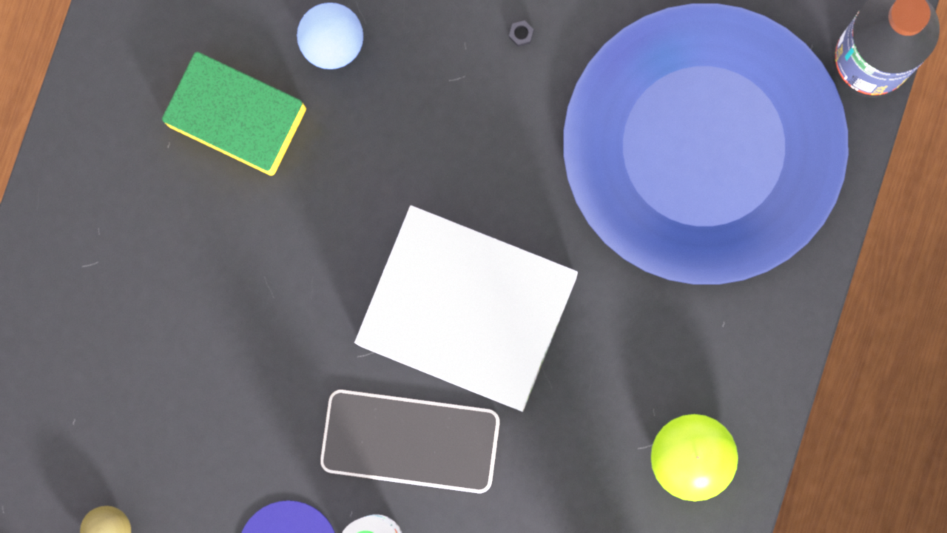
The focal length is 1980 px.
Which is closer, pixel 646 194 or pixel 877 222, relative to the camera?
pixel 646 194

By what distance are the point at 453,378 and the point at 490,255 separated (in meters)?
0.11

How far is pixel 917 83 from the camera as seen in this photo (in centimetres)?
250.9

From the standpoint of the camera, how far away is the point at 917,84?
250.9 centimetres

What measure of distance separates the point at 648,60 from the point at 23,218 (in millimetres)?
563

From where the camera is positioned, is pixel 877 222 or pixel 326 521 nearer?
pixel 326 521

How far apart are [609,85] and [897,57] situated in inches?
10.20

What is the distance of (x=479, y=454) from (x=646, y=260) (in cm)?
21.9

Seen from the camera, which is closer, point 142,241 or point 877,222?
point 142,241

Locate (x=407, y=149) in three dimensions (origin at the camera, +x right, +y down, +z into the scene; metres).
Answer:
(-0.058, -0.102, 1.725)

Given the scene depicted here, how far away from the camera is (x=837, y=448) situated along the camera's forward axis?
247.0 centimetres

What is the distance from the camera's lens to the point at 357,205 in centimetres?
172.2

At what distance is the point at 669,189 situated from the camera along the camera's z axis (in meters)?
1.71

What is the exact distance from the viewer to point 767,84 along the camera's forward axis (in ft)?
5.62

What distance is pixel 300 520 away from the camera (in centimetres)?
169.4

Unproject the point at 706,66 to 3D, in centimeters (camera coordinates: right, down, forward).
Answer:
(20.2, -17.3, 171.9)

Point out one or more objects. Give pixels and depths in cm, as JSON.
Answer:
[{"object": "sponge", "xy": [234, 113], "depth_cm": 170.2}, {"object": "ball", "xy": [330, 35], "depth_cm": 168.0}]

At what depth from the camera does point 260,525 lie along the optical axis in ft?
5.56
